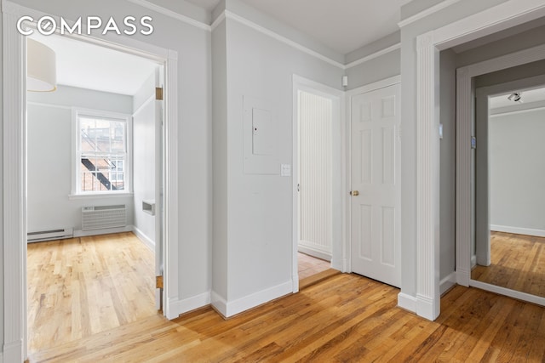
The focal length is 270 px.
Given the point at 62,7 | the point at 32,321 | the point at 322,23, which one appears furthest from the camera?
the point at 322,23

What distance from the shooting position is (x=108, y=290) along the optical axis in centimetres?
291

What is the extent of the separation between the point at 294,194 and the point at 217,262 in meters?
1.03

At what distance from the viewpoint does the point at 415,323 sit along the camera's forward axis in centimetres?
223

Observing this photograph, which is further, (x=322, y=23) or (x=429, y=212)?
(x=322, y=23)

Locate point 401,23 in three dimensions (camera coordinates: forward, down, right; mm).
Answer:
(2459, -1460, 1189)

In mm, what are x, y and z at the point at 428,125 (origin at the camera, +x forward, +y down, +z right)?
(2295, -484, 1344)

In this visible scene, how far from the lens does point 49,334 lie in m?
2.08

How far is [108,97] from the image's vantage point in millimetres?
5656

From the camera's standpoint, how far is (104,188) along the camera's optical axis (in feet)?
18.9

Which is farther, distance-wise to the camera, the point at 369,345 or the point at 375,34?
the point at 375,34

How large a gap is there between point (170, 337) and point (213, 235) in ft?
2.88

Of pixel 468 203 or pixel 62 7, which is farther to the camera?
pixel 468 203

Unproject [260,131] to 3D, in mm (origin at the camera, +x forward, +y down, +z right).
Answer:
(2566, -483, -119)

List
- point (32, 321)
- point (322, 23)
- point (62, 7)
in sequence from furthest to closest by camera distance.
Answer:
point (322, 23) > point (32, 321) > point (62, 7)

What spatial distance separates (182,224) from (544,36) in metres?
3.77

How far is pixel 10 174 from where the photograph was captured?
170 centimetres

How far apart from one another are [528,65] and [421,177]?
1.97m

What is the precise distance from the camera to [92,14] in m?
1.95

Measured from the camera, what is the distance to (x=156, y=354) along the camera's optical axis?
6.05 feet

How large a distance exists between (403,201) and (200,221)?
190 centimetres

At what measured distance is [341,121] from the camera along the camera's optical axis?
3395 mm

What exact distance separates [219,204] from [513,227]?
17.5 feet
